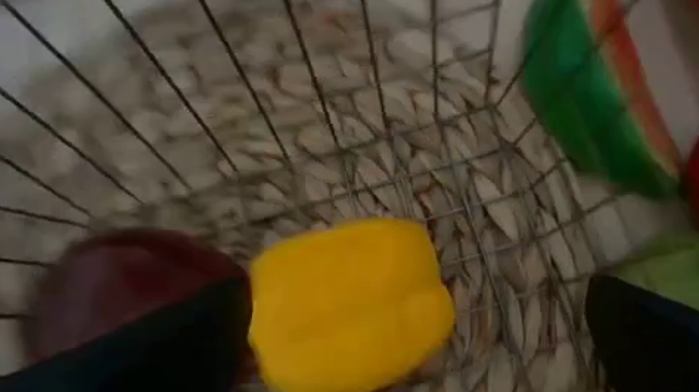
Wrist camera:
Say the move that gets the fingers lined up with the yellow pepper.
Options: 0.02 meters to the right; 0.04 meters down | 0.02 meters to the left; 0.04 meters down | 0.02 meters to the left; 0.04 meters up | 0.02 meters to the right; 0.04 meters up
0.02 meters to the left; 0.04 meters down
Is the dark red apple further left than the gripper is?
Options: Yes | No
Yes
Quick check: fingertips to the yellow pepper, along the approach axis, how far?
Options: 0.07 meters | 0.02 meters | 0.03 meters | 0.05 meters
0.07 meters
